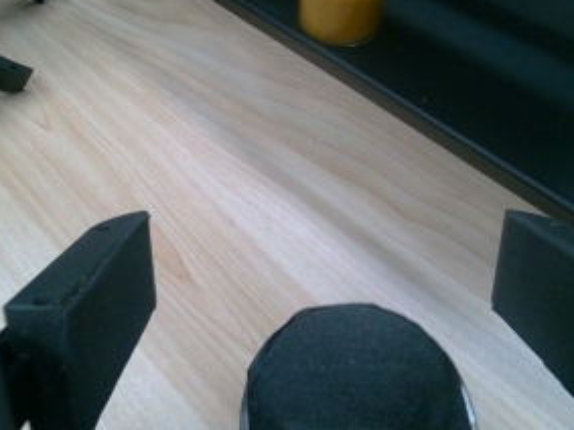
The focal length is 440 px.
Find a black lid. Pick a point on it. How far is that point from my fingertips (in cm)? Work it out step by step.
Where the fingertips would meet: pixel (316, 228), depth ~ 11.2 cm
Black lid: pixel (360, 380), depth ~ 9.6 cm
Forward = object depth - fingertip depth = 9.6 - 11.2 = -1.6 cm
Right of the fingertips ~ 0.8 cm
Down from the fingertips ~ 3.2 cm
Straight-line distance = sqrt(forward**2 + right**2 + down**2) = sqrt((-1.6)**2 + 0.8**2 + 3.2**2) = 3.7 cm
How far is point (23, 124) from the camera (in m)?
0.277
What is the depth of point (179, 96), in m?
0.286
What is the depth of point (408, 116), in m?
0.262
